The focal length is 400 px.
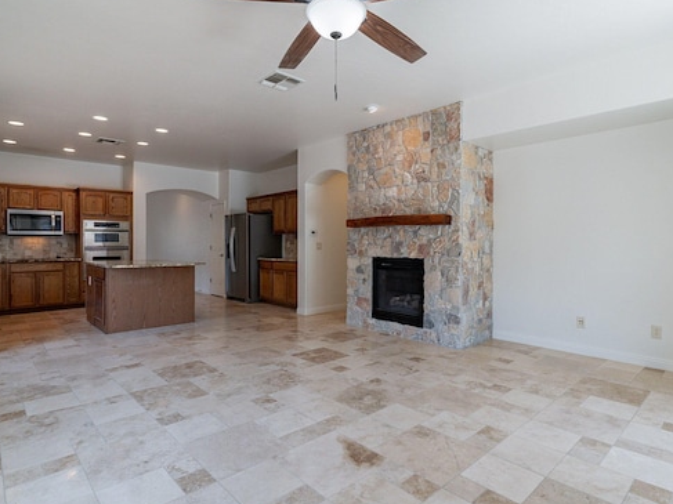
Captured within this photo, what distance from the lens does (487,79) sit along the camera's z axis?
147 inches

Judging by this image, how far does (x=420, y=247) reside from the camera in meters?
4.76

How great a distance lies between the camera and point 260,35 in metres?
2.96

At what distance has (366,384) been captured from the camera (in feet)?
11.0

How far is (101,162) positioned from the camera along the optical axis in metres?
7.72

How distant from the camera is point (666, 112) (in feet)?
11.2

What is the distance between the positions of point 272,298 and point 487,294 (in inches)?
167

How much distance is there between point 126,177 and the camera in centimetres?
794

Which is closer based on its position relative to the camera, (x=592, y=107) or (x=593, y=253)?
(x=592, y=107)

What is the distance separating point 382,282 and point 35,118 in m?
4.82

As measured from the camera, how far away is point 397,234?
5013 millimetres

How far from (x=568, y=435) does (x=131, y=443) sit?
2.67 m

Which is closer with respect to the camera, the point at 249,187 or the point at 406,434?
the point at 406,434

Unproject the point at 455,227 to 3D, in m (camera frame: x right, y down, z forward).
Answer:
(1.33, -0.28, 4.42)

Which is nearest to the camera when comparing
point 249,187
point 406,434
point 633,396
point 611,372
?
point 406,434

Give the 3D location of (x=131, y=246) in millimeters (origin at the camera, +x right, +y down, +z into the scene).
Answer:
(-3899, -111, 7683)

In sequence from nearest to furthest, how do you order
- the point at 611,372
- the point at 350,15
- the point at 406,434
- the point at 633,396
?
the point at 350,15 < the point at 406,434 < the point at 633,396 < the point at 611,372

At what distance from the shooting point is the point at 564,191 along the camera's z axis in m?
4.34

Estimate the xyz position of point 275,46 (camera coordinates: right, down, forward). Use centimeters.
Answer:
(-48, -163, 313)

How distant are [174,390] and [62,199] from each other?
5.75 meters

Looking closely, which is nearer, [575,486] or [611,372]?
[575,486]

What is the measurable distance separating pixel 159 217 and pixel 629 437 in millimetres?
9681

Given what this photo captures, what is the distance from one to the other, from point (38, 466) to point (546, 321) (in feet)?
15.3
